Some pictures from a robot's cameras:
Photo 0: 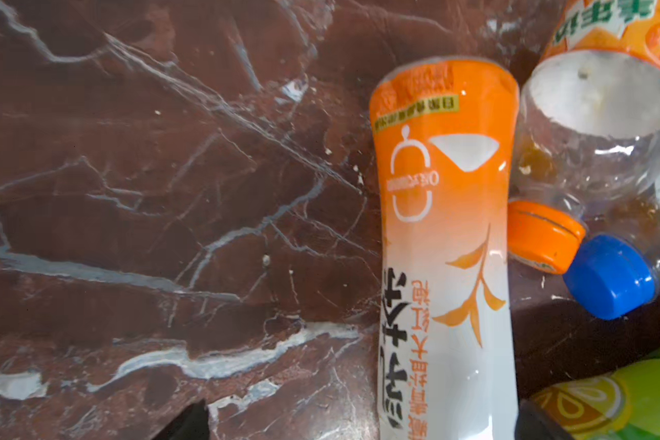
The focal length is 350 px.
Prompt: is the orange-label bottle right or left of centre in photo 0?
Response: Right

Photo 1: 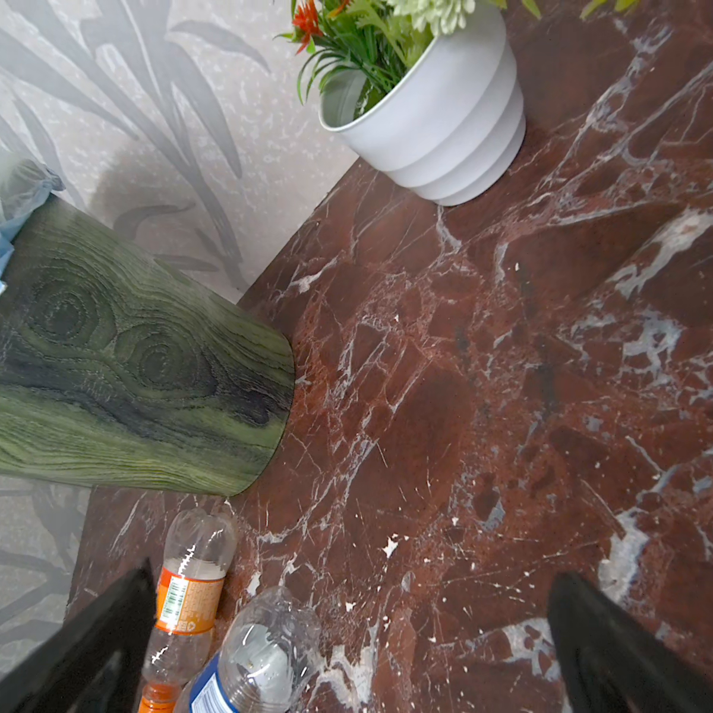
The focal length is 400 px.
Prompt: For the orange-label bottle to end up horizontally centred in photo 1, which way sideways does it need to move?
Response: Right

